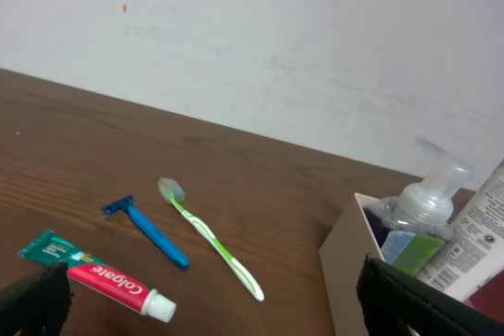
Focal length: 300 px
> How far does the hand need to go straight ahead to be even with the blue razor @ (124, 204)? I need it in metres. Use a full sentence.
In the gripper's forward direction, the gap from the tips to the blue razor @ (124, 204) measures 0.221 m.
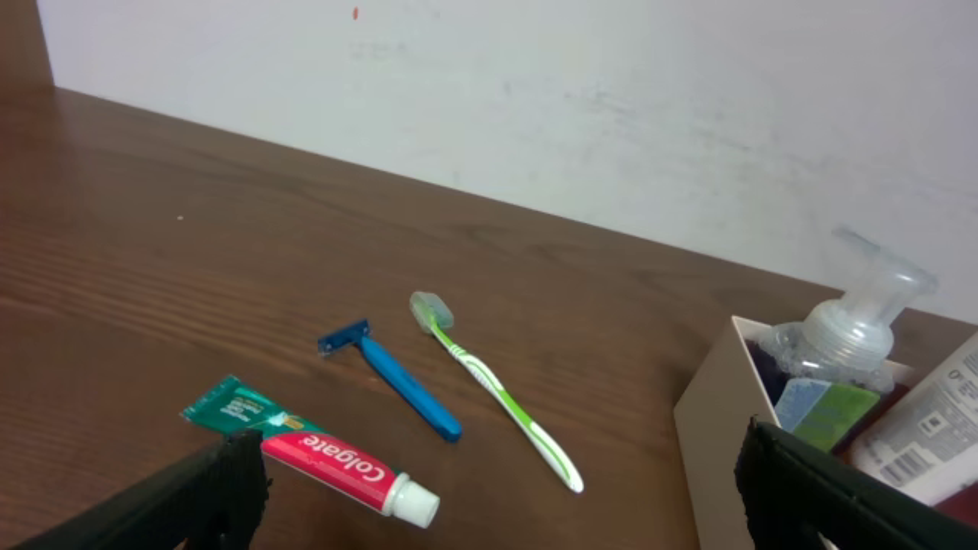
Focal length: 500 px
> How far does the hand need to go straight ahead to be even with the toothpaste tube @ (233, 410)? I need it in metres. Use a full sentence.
In the gripper's forward direction, the gap from the tips to the toothpaste tube @ (233, 410) measures 0.141 m.
